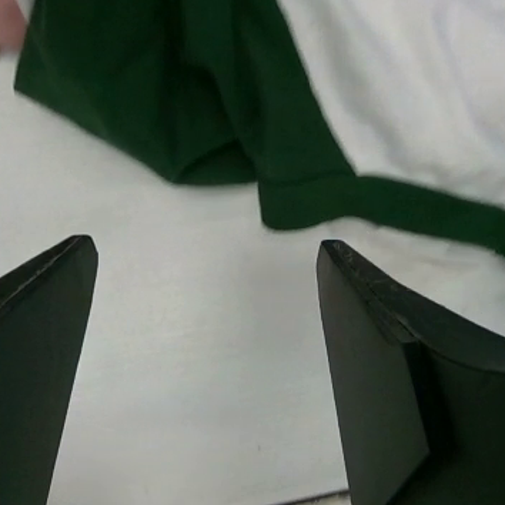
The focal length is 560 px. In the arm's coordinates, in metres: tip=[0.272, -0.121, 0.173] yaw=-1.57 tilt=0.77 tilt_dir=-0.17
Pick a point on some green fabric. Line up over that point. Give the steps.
Green fabric: at (161, 47)
Going straight down, the gripper lands at: (167, 179)
Error right in the picture ≈ -0.007 m
Error up in the picture ≈ 0.061 m
Picture right, in the arm's axes = (cos(yaw), sin(yaw)) = (cos(-1.57), sin(-1.57)) = (0.001, -1.000)
Picture up, in the arm's axes = (-sin(yaw), cos(yaw)) = (1.000, 0.001)
Move = error right · picture right + error up · picture up = -0.007 · (0.001, -1.000) + 0.061 · (1.000, 0.001) = (0.061, 0.007) m
New position = tip + move = (0.272, -0.121) + (0.061, 0.007) = (0.333, -0.114) m
Distance to move = √(0.061² + 0.007²) = 0.061 m
Already lined up (within 0.02 m)? 0.061 ≥ 0.02, so no
